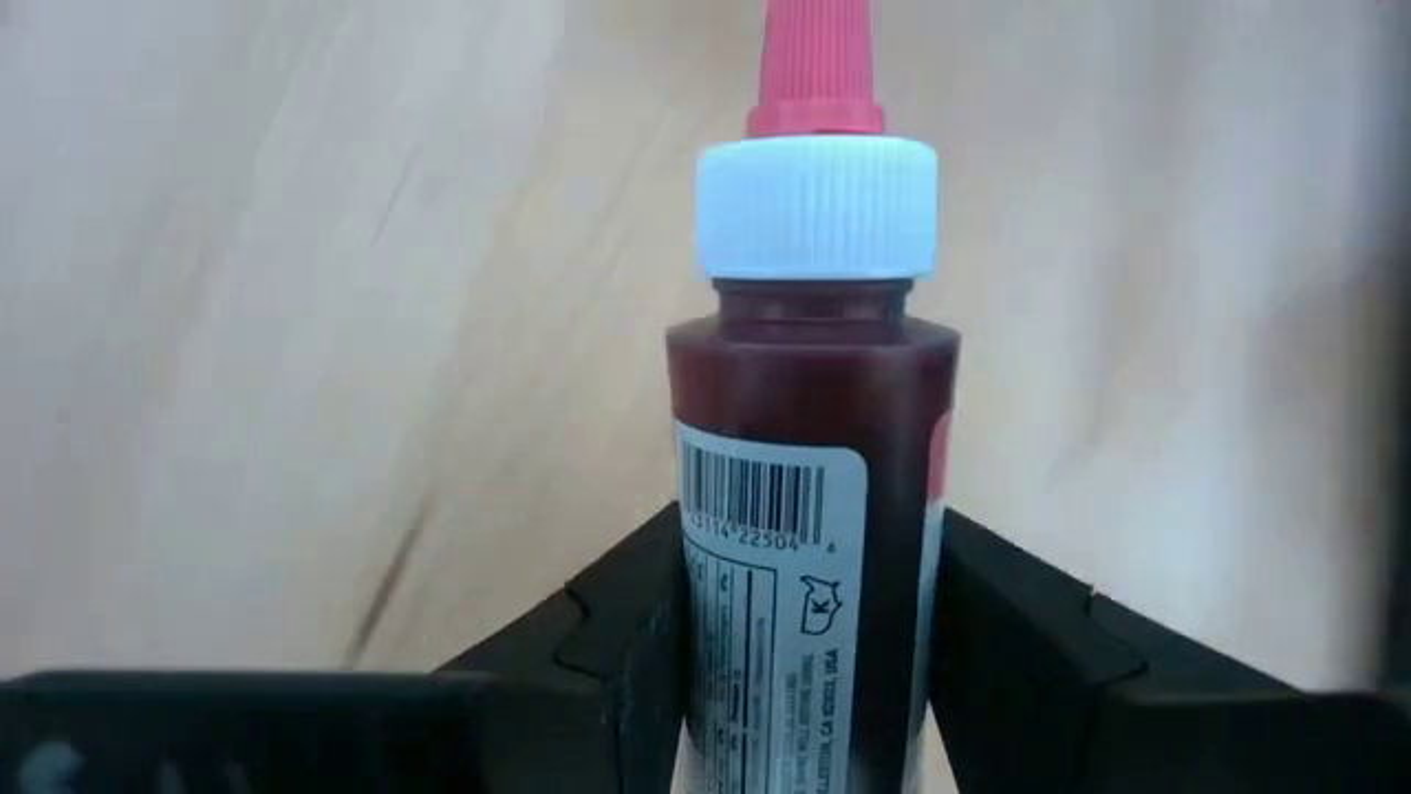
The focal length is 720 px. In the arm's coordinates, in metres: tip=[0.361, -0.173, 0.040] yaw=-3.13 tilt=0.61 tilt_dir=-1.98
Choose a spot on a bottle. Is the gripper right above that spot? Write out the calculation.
Bottle: at (810, 373)
Going straight down, the gripper lands at: (778, 529)
Offset right in the picture ≈ -0.012 m (measured in the arm's xy plane; from this camera angle, the point appears right of the landing spot)
Offset up in the picture ≈ 0.014 m
Picture right, in the arm's axes = (cos(yaw), sin(yaw)) = (cos(-3.13), sin(-3.13)) = (-1.000, -0.012)
Picture up, in the arm's axes = (-sin(yaw), cos(yaw)) = (0.012, -1.000)
Move = offset right × picture right + offset up × picture up = -0.012 × (-1.000, -0.012) + 0.014 × (0.012, -1.000) = (0.012, -0.014) m
Target = tip + move = (0.361, -0.173) + (0.012, -0.014) = (0.373, -0.187) m
Length of the move = √(0.012² + (-0.014)²) = 0.018 m
Lined up (within 0.02 m)? 0.018 < 0.02, so yes
